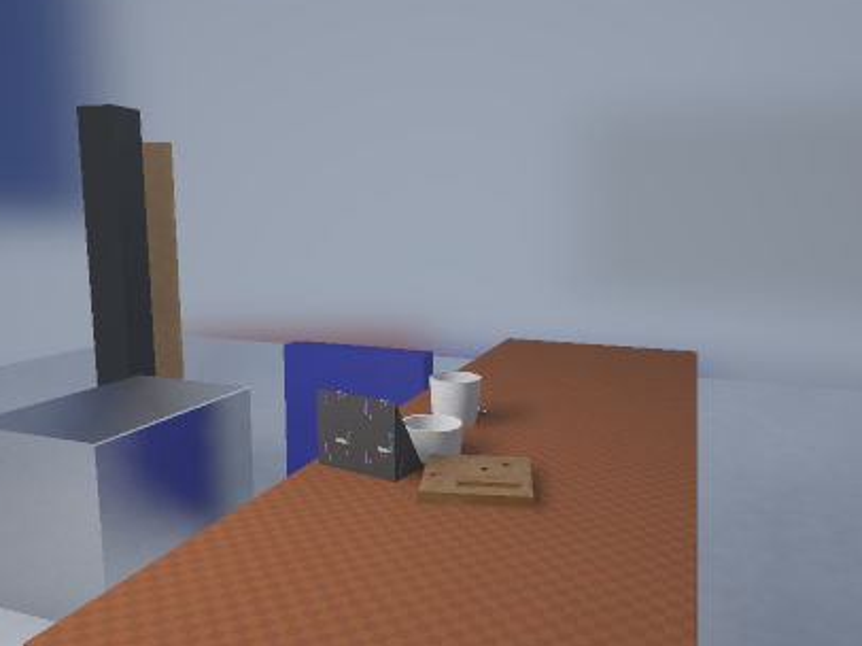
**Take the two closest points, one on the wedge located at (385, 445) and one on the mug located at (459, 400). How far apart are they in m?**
0.17

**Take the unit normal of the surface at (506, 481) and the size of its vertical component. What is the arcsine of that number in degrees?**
89

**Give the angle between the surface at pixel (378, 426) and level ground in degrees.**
90

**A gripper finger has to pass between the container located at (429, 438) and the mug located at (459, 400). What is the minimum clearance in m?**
0.07

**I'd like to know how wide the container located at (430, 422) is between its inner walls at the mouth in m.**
0.08

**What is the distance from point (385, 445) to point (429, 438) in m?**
0.09

